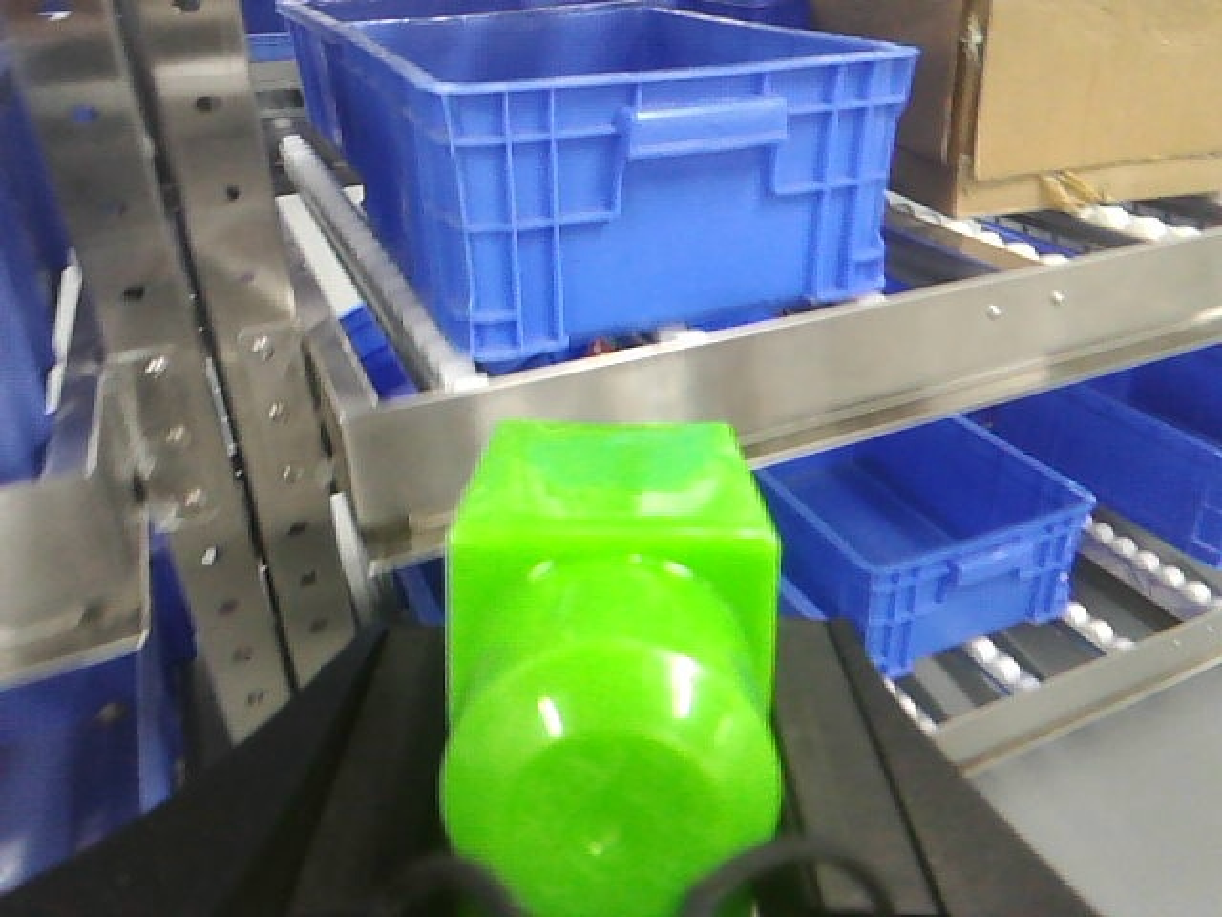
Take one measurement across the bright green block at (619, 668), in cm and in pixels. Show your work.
Physical size ≈ 3.4 cm
Opposite edges: (447, 668), (776, 668)
Apparent size = 776 - 447 = 329 px
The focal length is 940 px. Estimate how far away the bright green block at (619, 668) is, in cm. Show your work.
Depth = focal length × physical size / apparent size = 940 × 3.4 / 329 = 9.7 cm
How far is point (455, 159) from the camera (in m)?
0.537
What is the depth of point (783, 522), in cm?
120.0
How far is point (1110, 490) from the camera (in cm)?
132.5
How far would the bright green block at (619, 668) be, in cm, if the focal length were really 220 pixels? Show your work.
Depth = focal length × physical size / apparent size = 220 × 3.4 / 329 = 2.3 cm
